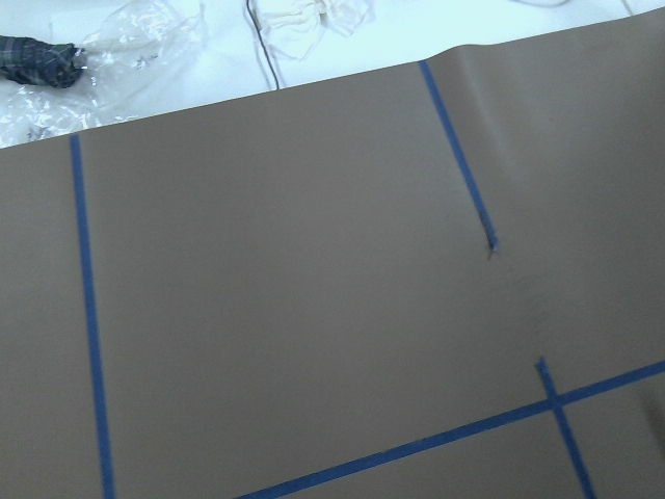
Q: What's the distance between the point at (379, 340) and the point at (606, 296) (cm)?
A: 23.7 centimetres.
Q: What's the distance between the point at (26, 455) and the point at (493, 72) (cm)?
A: 62.1 centimetres.
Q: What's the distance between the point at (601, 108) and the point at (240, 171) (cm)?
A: 42.4 centimetres.
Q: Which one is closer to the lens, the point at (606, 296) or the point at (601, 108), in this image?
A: The point at (606, 296).
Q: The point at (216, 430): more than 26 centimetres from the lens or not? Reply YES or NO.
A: YES.
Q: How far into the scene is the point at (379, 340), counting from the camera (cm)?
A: 46.5 centimetres.
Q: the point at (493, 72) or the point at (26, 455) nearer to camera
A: The point at (26, 455).
